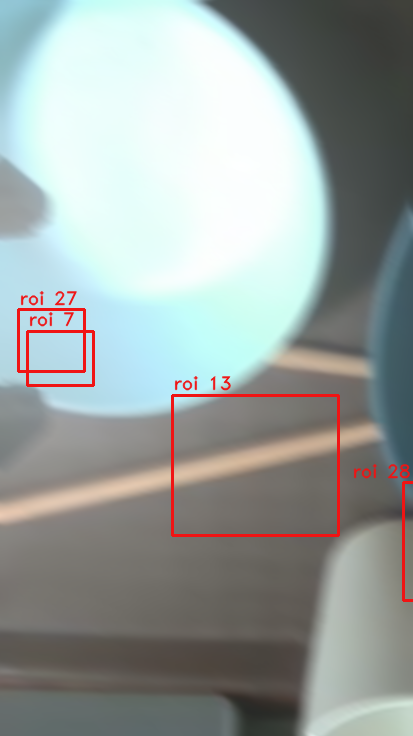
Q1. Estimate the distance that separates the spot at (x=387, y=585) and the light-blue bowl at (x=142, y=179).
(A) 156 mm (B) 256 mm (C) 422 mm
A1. A

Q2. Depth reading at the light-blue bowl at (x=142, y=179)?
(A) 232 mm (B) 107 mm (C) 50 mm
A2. A

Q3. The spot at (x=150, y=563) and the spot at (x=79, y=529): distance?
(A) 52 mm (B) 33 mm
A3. B

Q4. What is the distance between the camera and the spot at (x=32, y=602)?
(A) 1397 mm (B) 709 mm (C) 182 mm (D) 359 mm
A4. D

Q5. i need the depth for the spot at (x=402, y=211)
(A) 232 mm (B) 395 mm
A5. A

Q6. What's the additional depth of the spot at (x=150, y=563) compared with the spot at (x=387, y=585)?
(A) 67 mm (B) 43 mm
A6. A

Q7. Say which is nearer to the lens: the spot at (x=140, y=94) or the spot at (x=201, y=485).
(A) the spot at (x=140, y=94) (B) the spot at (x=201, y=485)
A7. A

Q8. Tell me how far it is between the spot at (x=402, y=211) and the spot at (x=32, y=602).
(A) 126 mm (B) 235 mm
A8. B

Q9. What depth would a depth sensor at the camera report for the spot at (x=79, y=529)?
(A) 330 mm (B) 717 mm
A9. A

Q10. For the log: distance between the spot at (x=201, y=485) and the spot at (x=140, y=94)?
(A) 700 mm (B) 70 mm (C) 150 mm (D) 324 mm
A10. C

